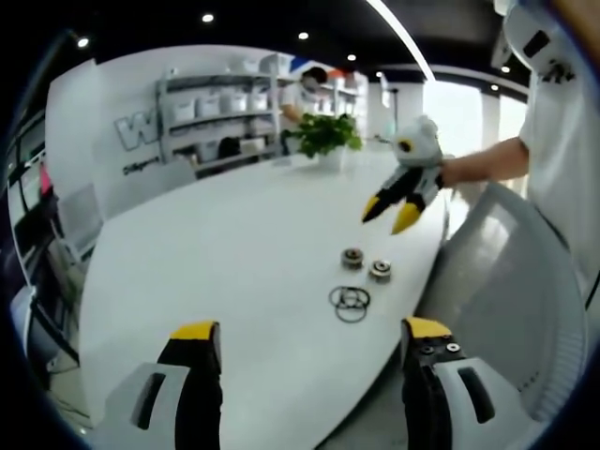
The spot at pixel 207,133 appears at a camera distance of 229 cm.
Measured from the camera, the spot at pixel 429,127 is 23 cm away.
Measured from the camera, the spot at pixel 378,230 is 45 cm away.
